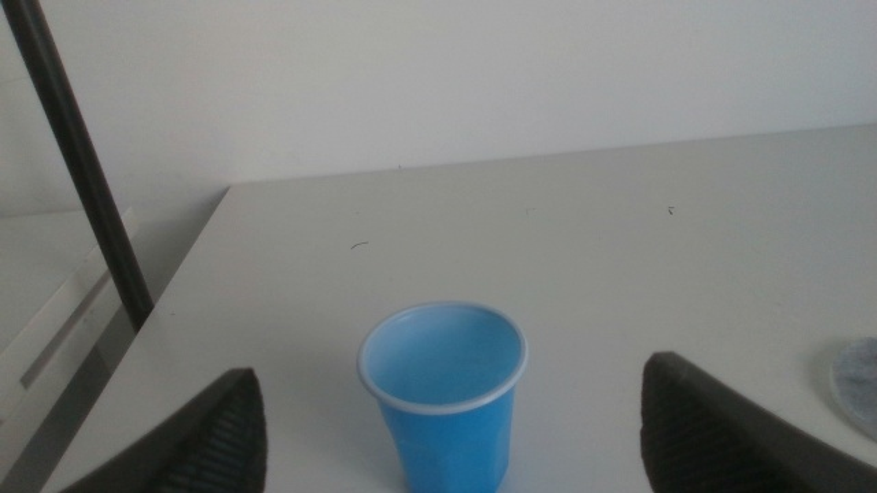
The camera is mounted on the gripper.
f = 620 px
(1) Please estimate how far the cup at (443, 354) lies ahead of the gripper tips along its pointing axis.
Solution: 0.175m
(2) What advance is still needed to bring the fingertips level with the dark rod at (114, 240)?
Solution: 0.314m
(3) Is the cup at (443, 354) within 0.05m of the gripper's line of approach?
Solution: no
